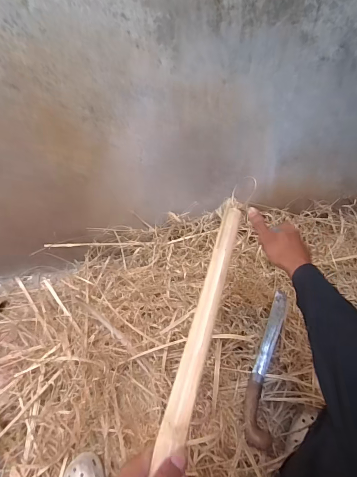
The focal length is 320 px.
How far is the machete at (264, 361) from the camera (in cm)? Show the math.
Endpoints: (277, 290), (260, 450)
Actual size ≈ 39.2 cm
Apparent size = √((277 - 260)² + (450 - 290)²) = 161 px
Depth = focal length × actual size / apparent size = 320 × 39.2 / 161 = 77.9 cm
